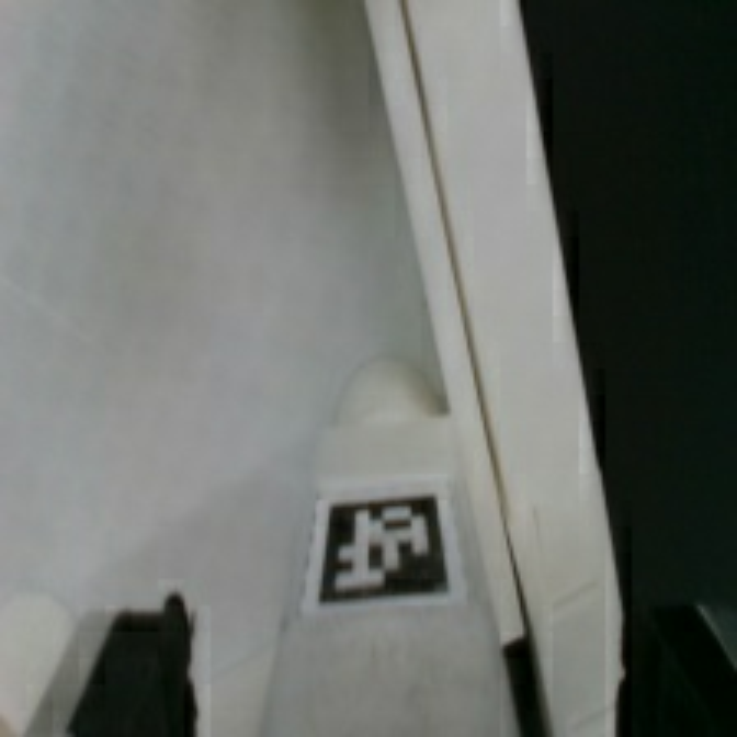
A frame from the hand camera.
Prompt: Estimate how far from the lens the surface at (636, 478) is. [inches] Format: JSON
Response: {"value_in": 5.7}

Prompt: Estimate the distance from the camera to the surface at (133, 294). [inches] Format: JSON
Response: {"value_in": 5.6}

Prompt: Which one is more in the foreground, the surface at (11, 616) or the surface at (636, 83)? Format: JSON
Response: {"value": "surface at (636, 83)"}

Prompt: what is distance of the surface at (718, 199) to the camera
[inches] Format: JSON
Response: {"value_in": 5.2}

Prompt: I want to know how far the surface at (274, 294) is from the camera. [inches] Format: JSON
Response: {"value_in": 5.5}

